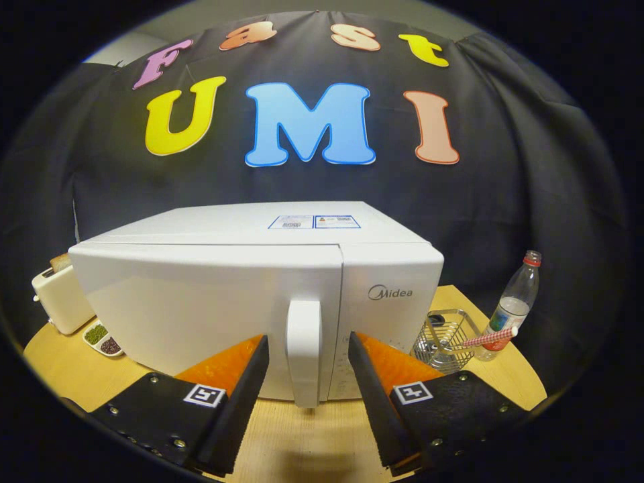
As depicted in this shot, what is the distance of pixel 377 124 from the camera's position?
1.657 ft

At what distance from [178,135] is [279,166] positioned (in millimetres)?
352

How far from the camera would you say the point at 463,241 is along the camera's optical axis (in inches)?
21.84

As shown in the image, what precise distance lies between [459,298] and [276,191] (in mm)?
546

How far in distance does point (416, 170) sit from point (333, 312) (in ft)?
1.79

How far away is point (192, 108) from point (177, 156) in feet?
0.63

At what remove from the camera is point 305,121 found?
1.636ft

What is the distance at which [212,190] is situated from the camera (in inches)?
21.05

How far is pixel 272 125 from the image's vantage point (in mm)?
497

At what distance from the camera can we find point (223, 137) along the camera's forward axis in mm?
499

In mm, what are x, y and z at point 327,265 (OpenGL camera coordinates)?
(3, -16, -125)

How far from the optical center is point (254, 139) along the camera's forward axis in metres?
0.51

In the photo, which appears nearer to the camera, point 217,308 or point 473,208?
point 217,308

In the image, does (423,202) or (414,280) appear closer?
(414,280)

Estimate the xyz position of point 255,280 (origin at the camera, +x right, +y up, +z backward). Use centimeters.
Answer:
(-4.0, -2.7, -12.7)

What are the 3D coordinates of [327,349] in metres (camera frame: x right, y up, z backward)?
(0.005, -0.092, -0.147)

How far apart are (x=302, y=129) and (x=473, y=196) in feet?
1.76

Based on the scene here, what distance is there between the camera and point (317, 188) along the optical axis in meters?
0.55

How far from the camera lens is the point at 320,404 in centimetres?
20.1
